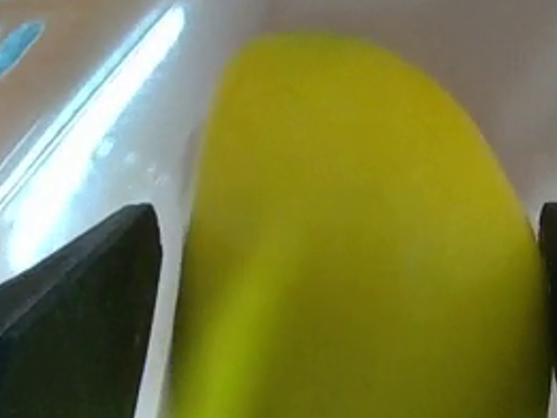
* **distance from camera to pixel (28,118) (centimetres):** 17.0
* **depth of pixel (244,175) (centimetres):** 13.5
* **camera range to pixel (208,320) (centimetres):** 12.9
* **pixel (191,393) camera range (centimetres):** 12.9
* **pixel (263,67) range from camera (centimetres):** 15.0
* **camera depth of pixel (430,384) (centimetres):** 12.2
